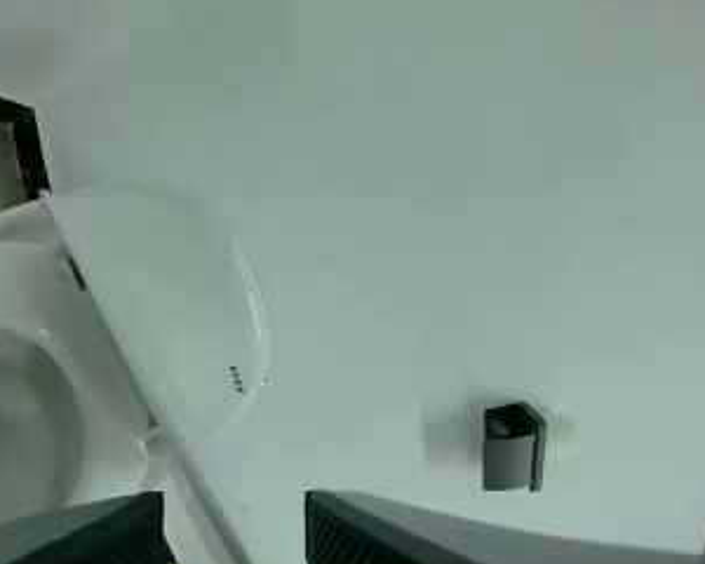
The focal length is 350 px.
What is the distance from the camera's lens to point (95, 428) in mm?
310

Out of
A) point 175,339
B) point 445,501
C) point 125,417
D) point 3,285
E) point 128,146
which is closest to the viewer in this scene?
point 3,285

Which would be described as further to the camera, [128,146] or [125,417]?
[128,146]

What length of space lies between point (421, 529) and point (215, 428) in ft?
1.636

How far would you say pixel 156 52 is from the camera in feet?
2.299

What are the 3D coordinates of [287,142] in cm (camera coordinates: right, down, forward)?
(-12.7, -30.4, 74.6)

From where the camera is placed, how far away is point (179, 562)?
847 millimetres

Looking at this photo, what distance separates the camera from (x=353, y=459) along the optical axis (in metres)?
0.825

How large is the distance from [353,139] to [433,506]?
2.979 feet

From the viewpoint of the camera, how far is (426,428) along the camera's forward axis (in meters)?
0.827

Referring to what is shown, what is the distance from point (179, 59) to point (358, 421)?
3.141ft

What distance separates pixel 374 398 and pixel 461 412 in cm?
21.1

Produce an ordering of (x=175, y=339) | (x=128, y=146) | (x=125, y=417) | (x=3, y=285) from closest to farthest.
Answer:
(x=3, y=285) → (x=125, y=417) → (x=175, y=339) → (x=128, y=146)

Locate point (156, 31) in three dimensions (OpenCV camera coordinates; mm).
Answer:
(-426, -633, 693)

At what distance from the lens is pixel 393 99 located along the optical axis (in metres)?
0.751

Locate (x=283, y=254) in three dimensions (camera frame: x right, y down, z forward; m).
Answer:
(-0.148, -0.061, 0.769)

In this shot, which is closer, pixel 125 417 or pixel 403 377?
pixel 125 417

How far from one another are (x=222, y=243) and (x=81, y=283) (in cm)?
19.0

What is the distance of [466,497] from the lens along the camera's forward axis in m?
0.853

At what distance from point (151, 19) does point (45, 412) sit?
34.17 inches

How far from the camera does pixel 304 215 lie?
0.764m

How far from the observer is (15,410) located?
31.0 centimetres

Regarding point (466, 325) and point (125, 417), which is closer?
point (125, 417)
